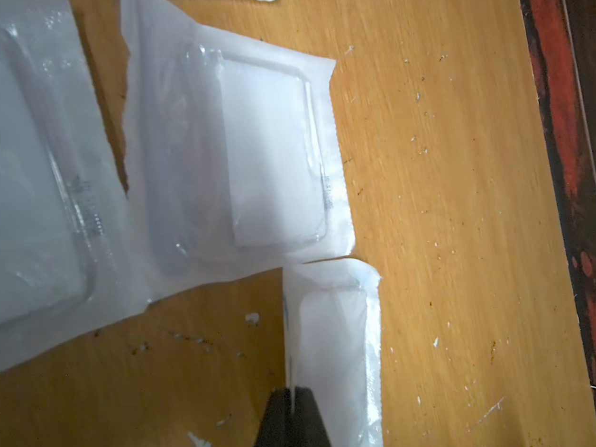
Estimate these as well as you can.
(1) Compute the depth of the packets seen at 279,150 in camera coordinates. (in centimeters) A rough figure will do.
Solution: 15
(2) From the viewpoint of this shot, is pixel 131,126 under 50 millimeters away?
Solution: No
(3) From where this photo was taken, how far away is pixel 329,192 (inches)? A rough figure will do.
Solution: 7
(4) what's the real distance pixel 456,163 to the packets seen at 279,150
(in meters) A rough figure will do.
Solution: 0.18
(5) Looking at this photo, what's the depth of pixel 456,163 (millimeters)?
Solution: 267
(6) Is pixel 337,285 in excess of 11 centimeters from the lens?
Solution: Yes
